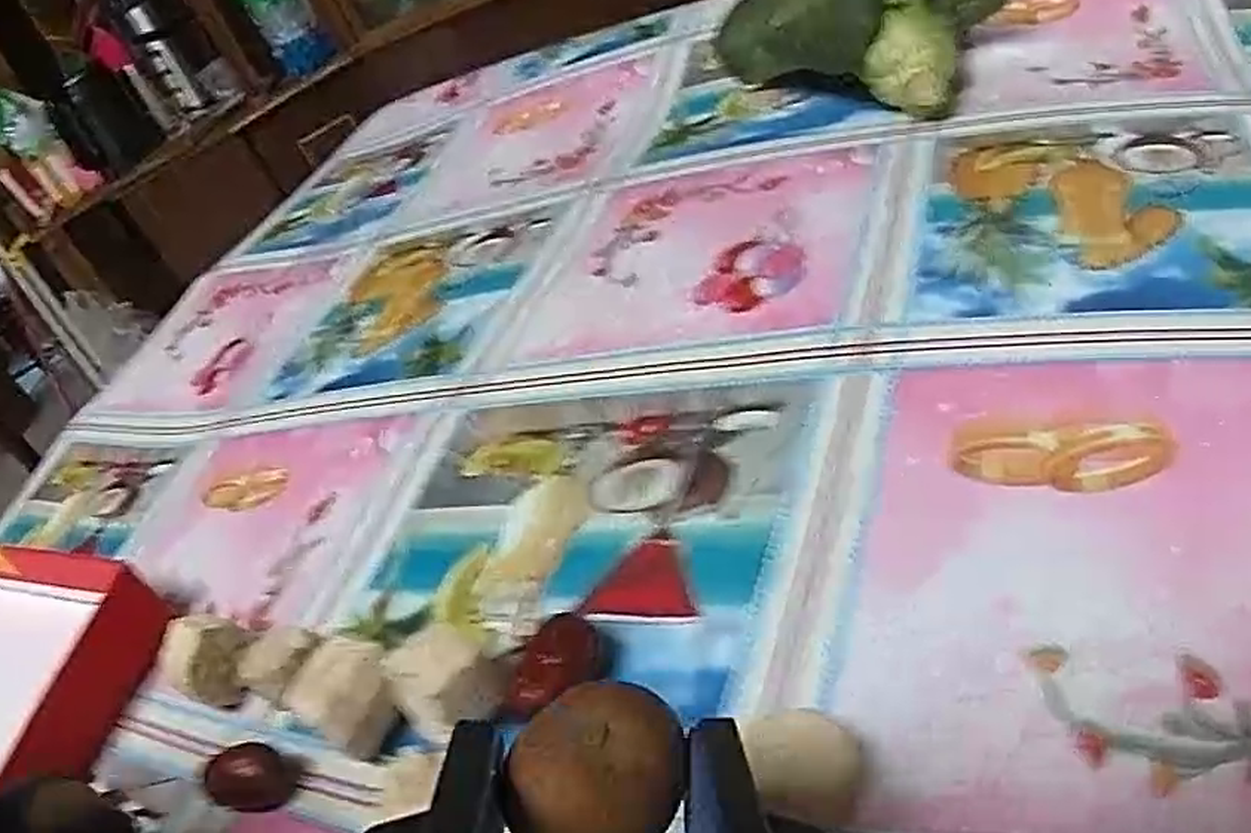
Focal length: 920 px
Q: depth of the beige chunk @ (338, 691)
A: Around 20.5 cm.
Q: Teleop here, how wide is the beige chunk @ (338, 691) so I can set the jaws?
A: roughly 2.5 cm
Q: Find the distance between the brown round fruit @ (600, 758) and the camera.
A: Maybe 10.9 cm.
